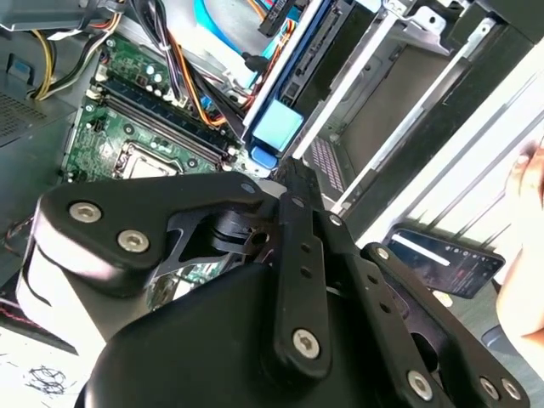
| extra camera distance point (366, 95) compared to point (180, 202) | 25 cm |
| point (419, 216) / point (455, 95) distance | 27 cm |
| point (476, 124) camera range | 36 cm |
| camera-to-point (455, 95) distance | 18 cm |
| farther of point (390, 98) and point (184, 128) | point (184, 128) |
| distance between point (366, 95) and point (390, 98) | 6 cm |
